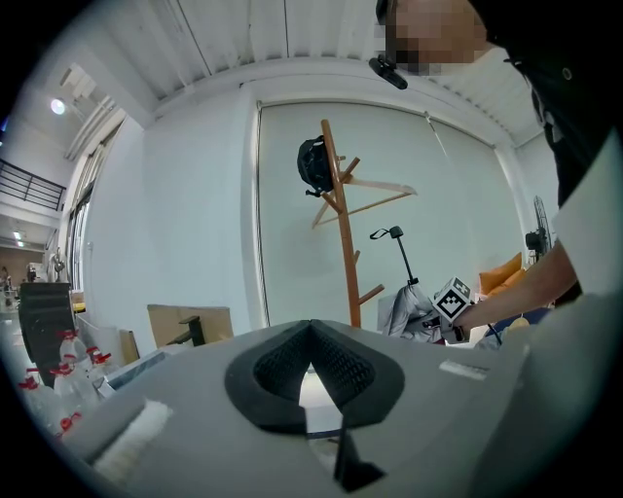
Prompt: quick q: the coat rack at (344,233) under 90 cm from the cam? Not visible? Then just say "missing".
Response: yes

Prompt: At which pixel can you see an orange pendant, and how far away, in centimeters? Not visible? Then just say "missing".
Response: missing

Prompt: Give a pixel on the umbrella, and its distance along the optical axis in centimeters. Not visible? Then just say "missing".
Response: (414,309), 33 cm

